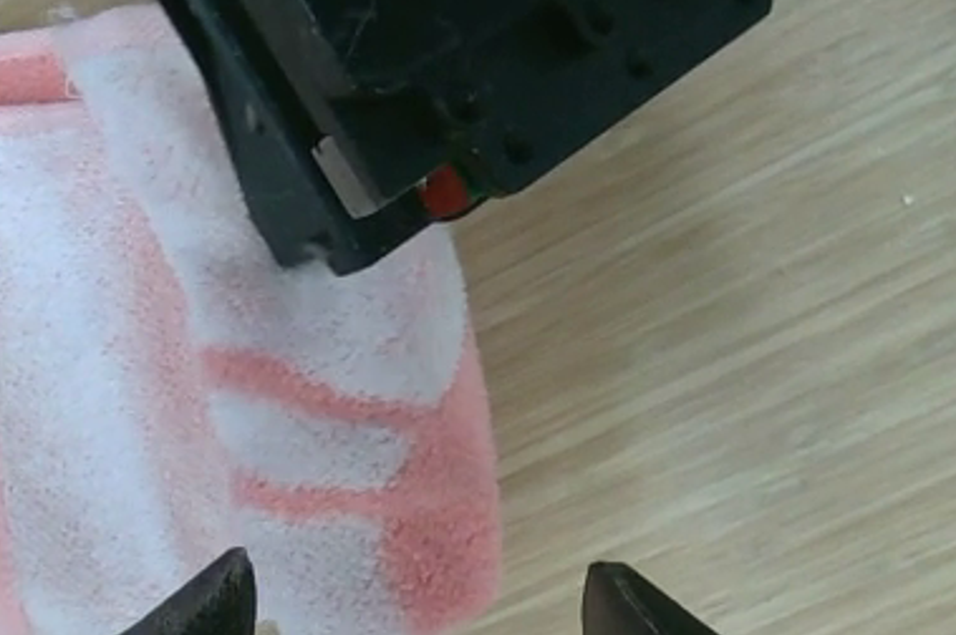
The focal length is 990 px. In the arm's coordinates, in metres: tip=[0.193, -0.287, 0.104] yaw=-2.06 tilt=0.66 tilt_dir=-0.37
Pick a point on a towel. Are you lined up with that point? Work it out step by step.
Towel: pixel (97, 396)
Where the gripper would land if it went straight down: (454, 494)
Offset right in the picture: about -0.083 m
Offset up in the picture: about 0.016 m
Picture right, in the arm's axes = (cos(yaw), sin(yaw)) = (cos(-2.06), sin(-2.06)) = (-0.470, -0.883)
Picture up, in the arm's axes = (-sin(yaw), cos(yaw)) = (0.883, -0.470)
Move = offset right * picture right + offset up * picture up = -0.083 * (-0.470, -0.883) + 0.016 * (0.883, -0.470) = (0.053, 0.066) m
Target = tip + move = (0.193, -0.287) + (0.053, 0.066) = (0.246, -0.221) m
Distance to move = sqrt(0.053^2 + 0.066^2) = 0.085 m
Lined up (within 0.02 m)? 0.085 >= 0.02, so no
